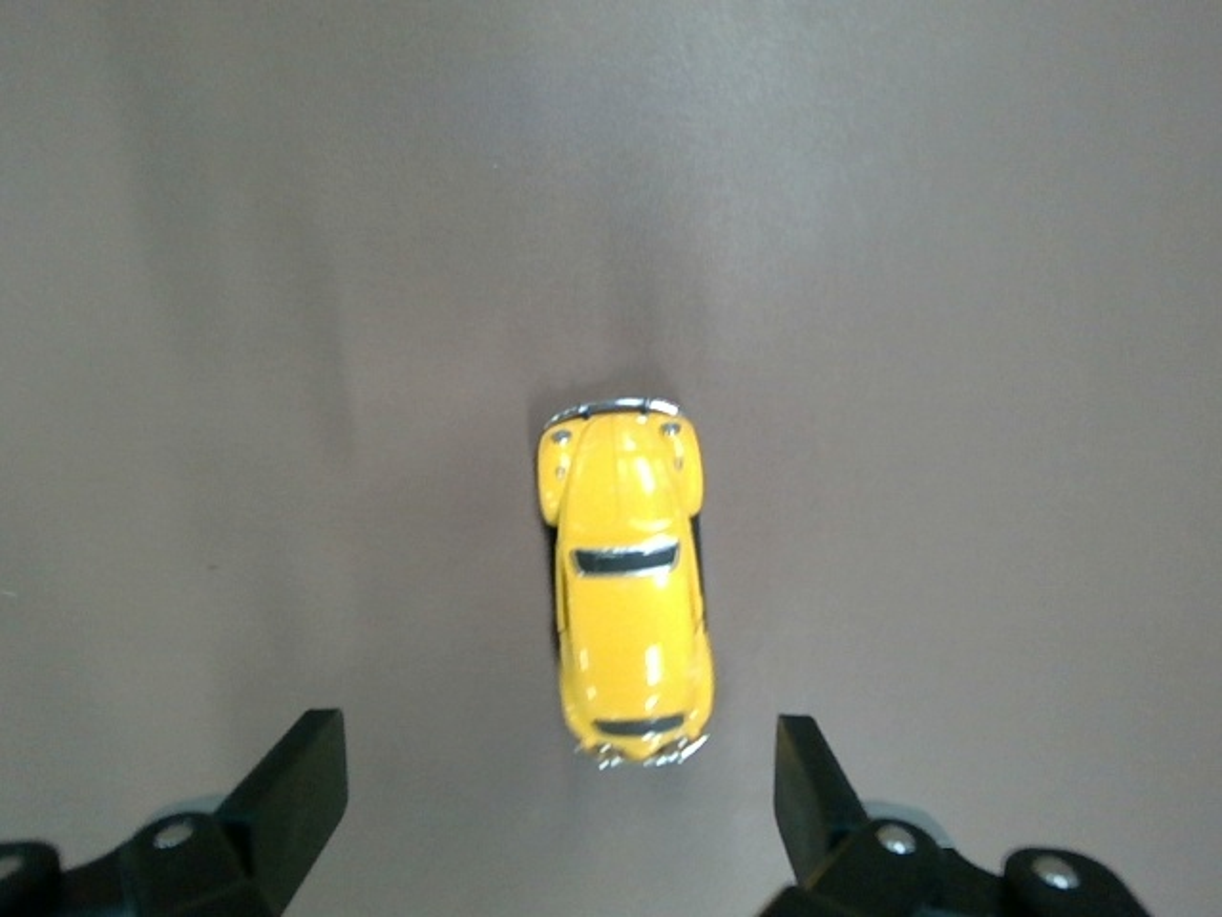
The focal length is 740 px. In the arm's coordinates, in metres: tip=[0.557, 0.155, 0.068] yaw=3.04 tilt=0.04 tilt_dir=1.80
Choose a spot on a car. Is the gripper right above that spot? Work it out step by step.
Car: pixel (629, 600)
Spot straight below the gripper: (573, 655)
Error right in the picture ~ 0.015 m
Error up in the picture ~ 0.017 m
Picture right, in the arm's axes = (cos(yaw), sin(yaw)) = (cos(3.04), sin(3.04)) = (-0.995, 0.101)
Picture up, in the arm's axes = (-sin(yaw), cos(yaw)) = (-0.101, -0.995)
Move = error right * picture right + error up * picture up = 0.015 * (-0.995, 0.101) + 0.017 * (-0.101, -0.995) = (-0.017, -0.015) m
Target = tip + move = (0.557, 0.155) + (-0.017, -0.015) = (0.540, 0.140) m
Distance to move = sqrt((-0.017)**2 + (-0.015)**2) = 0.023 m
Lined up (within 0.02 m)? 0.023 >= 0.02, so no
